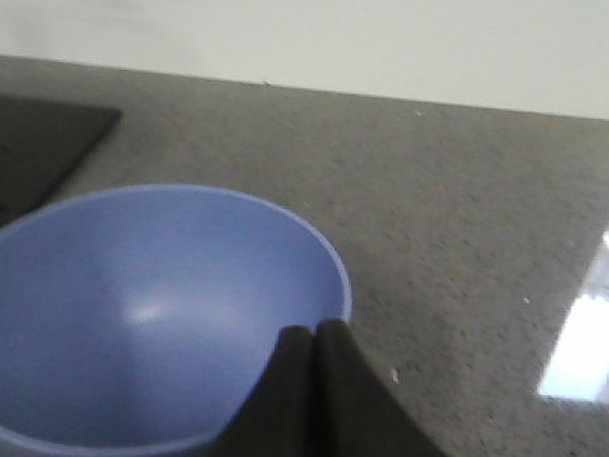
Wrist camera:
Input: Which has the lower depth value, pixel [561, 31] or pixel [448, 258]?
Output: pixel [448, 258]
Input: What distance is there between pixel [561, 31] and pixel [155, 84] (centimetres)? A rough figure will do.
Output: 37
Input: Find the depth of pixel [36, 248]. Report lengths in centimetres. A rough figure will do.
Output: 28
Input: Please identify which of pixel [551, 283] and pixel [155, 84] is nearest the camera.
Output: pixel [551, 283]
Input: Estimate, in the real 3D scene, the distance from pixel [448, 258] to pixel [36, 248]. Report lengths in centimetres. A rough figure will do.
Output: 24
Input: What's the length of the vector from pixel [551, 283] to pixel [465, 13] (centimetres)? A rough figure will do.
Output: 29
